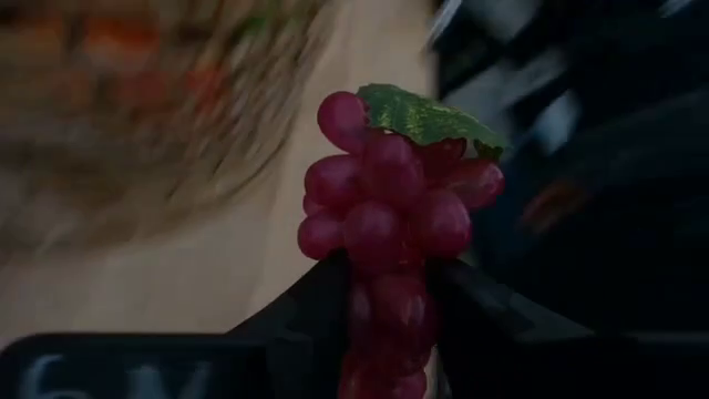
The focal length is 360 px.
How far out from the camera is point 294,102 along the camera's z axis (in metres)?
0.32

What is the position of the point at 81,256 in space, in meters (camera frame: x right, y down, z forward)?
(-0.152, 0.029, 0.195)

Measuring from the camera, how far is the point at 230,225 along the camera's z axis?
25.1 cm

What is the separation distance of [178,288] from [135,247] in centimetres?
3.5

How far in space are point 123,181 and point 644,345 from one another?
0.832 ft

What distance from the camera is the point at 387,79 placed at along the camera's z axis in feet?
1.41

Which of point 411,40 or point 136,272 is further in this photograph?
point 411,40

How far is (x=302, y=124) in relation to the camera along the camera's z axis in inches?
12.59

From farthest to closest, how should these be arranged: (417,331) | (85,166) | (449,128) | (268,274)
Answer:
(268,274) → (85,166) → (449,128) → (417,331)

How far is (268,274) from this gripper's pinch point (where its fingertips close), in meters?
0.17

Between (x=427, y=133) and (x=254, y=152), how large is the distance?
0.20 metres

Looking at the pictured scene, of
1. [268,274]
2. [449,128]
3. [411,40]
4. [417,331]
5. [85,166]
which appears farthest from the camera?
[411,40]

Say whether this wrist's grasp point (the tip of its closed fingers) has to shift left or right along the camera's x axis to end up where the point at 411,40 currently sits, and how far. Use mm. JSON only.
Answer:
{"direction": "right", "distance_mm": 65}

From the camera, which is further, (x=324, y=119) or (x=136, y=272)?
(x=136, y=272)

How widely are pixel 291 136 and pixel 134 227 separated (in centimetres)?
14.1

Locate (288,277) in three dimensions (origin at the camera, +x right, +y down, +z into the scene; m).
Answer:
(-0.051, 0.055, 0.266)

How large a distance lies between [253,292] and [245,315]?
0.62 inches

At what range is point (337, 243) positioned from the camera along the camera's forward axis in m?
0.11

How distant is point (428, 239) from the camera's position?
9.7 cm

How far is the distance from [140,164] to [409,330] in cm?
21.2

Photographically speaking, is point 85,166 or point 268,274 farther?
point 268,274

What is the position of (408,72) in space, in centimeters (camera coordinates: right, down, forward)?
(6.6, -16.9, 46.3)

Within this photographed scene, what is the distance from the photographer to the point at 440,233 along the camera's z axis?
0.10 metres

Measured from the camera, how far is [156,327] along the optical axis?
20.8 centimetres

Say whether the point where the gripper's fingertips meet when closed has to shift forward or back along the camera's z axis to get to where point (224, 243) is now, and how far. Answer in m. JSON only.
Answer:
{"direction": "forward", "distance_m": 0.134}

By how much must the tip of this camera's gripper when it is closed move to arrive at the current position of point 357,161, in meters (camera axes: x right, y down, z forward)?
(-0.010, -0.032, 0.001)

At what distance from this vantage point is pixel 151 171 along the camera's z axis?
231mm
